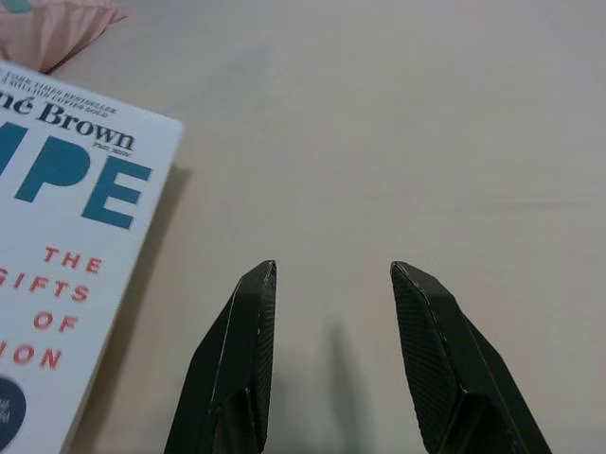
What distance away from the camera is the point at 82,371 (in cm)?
15.9

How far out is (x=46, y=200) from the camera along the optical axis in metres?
0.185

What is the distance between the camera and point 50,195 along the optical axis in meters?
0.187

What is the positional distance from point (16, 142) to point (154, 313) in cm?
11.3

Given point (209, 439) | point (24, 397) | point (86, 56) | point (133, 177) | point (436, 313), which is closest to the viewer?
point (209, 439)

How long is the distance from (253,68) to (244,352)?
367 millimetres

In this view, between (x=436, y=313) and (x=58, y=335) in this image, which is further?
(x=58, y=335)

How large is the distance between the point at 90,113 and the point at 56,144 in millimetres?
28

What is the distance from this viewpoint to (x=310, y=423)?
181 millimetres

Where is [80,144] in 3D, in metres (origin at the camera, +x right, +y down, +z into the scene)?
(-0.120, -0.043, 0.205)

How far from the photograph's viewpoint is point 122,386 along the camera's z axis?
19.6cm

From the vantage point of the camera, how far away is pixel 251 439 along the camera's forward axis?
73mm

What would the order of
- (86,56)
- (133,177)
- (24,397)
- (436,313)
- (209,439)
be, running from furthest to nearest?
(86,56), (133,177), (24,397), (436,313), (209,439)

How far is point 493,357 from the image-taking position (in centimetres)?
7.2

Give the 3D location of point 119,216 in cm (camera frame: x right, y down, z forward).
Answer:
(-9.5, -0.4, 19.8)

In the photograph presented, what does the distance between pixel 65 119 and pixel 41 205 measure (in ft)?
0.177

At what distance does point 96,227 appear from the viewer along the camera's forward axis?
190 millimetres

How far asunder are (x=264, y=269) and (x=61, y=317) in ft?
0.388

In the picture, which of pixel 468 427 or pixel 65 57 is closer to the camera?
pixel 468 427

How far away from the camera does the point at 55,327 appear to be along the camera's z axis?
16.2cm

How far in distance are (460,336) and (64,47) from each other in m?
0.618

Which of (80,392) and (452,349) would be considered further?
(80,392)

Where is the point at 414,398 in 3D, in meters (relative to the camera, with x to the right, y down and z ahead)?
(0.025, 0.040, 0.088)
